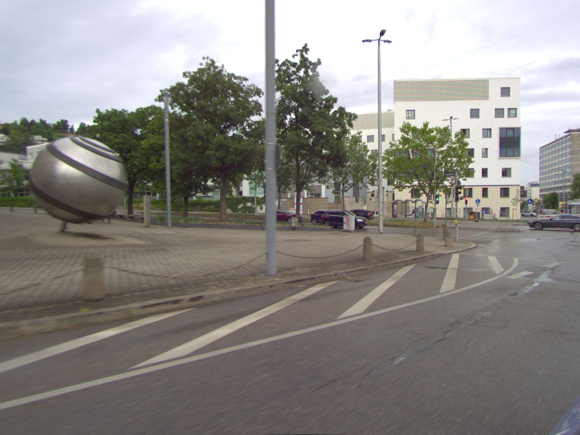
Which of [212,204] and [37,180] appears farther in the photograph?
[212,204]

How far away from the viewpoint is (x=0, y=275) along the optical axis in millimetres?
7356

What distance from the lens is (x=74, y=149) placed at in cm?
1220

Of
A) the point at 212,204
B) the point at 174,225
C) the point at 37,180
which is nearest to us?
the point at 37,180

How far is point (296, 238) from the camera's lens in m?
17.3

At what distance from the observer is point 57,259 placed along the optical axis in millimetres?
9308

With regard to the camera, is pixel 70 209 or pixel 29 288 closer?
pixel 29 288

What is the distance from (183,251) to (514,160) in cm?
7372

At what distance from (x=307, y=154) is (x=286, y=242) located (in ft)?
41.1

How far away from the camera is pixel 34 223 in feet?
73.5

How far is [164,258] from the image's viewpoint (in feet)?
32.0

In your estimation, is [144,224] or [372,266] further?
[144,224]

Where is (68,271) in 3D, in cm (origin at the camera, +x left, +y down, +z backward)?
(330, 77, -553)

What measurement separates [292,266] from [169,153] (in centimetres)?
1879

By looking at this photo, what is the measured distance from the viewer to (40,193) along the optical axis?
12.1 meters

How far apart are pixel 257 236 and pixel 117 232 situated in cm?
637

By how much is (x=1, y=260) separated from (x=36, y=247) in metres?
2.47

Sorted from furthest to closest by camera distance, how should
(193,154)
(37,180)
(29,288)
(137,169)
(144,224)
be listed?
(137,169), (193,154), (144,224), (37,180), (29,288)

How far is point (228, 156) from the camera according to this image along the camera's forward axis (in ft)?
76.8

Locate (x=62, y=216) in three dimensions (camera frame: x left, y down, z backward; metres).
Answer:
(7.79, -0.03, -12.72)

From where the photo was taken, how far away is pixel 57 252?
34.6 ft

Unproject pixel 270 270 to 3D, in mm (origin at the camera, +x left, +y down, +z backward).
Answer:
(409, 1121, -7960)

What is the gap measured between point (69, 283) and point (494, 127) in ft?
252
